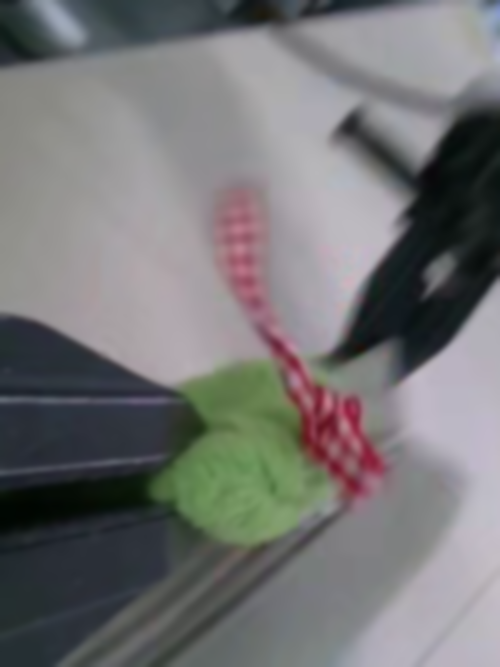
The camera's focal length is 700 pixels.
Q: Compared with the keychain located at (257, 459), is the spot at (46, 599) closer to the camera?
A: Yes.
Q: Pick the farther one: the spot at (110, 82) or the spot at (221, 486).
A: The spot at (110, 82) is further.
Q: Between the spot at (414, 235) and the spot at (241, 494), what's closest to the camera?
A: The closer one is the spot at (241, 494).
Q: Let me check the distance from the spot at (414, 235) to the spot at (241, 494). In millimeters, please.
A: It comes to 173 millimeters.
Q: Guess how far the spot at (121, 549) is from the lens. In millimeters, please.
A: 69 millimeters or so.
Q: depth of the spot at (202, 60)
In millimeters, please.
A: I'd say 425 millimeters.
